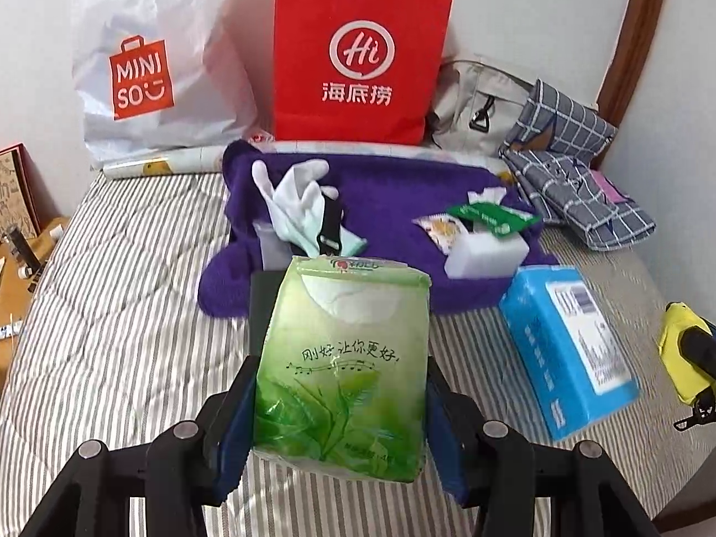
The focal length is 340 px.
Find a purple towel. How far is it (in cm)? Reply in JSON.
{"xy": [390, 203], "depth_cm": 40.0}
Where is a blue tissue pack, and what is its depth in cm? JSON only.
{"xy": [566, 347], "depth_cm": 22.9}
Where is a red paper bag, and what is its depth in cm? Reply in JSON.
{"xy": [362, 54], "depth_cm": 37.2}
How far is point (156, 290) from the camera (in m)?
0.293
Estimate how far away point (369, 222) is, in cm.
37.3
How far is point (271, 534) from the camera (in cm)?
17.7
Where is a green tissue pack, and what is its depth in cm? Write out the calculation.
Location: (345, 369)
Opposite edges: (260, 364), (426, 372)
Span in pixels = √((426 − 260)² + (372 − 364)²) = 166 px
Real span ≈ 5.4 cm
Depth = focal length × real span ÷ span in pixels = 340 × 5.4 ÷ 166 = 11.1 cm
